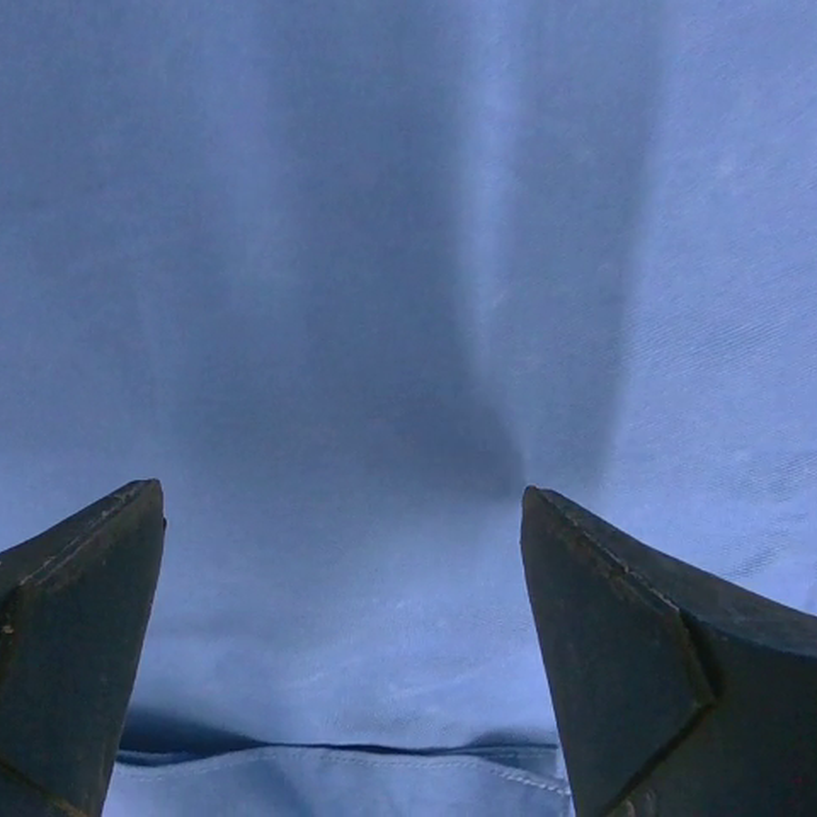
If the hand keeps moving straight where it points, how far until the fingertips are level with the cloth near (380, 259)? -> It's 1.1 inches.
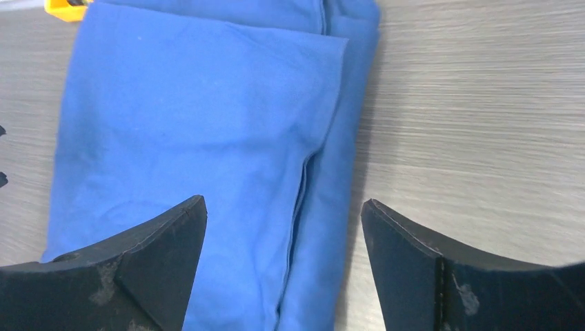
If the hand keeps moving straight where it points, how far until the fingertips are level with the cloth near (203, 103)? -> It's 6.3 inches.
